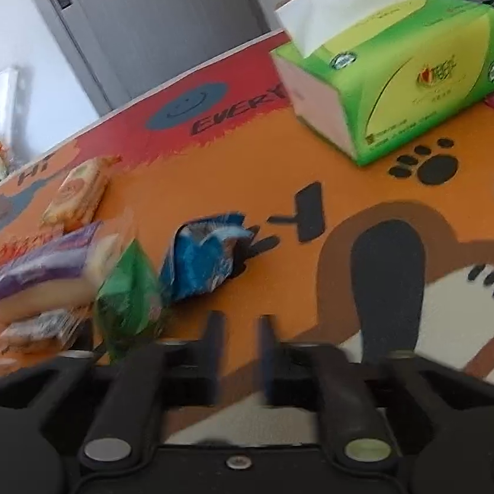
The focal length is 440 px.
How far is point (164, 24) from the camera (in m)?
1.744
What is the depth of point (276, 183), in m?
0.272
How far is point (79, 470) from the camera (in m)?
0.053
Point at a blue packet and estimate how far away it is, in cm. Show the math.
Location: (198, 263)
Endpoints: (193, 220), (215, 288)
Size in the image = sqrt((215 - 193)^2 + (288 - 220)^2) = 71 px
Real size: about 3.3 cm
Distance = focal length * real size / size in the image = 440 * 3.3 / 71 = 20.5 cm
